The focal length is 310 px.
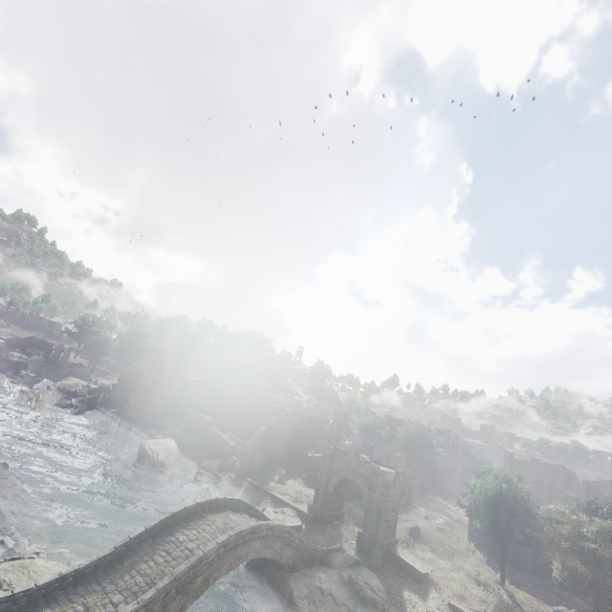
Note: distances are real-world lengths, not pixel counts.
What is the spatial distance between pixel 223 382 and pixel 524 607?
5289 centimetres

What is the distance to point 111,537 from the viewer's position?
20.9 meters

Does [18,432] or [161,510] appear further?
[18,432]

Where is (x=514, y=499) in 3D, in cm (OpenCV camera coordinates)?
(1814, 1681, 2656)

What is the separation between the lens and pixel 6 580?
12.9 meters

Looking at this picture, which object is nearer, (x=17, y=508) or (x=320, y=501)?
(x=17, y=508)

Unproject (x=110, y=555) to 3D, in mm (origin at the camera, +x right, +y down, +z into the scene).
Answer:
(-9221, 11747, 14430)

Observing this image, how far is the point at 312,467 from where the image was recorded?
4291 centimetres

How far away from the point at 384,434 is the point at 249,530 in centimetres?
6656

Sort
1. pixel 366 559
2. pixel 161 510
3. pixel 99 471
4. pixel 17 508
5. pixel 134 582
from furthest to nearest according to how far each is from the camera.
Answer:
pixel 99 471 > pixel 161 510 > pixel 366 559 > pixel 17 508 > pixel 134 582

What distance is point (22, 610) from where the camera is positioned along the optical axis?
470 inches

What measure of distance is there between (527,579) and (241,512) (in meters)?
28.8

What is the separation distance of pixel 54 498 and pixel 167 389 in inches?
1062

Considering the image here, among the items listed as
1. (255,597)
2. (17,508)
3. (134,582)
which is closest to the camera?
(134,582)

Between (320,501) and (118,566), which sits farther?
(320,501)

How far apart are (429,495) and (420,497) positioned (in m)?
9.35

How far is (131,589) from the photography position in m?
13.2

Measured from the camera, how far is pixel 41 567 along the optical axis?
14.1 metres

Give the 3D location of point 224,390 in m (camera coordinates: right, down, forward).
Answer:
(-17.05, 17.65, 63.81)

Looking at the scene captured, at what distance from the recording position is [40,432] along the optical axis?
35.9 m

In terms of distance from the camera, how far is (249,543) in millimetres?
16172

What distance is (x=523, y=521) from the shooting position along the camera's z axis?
27906 millimetres

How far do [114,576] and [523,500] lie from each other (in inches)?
1295
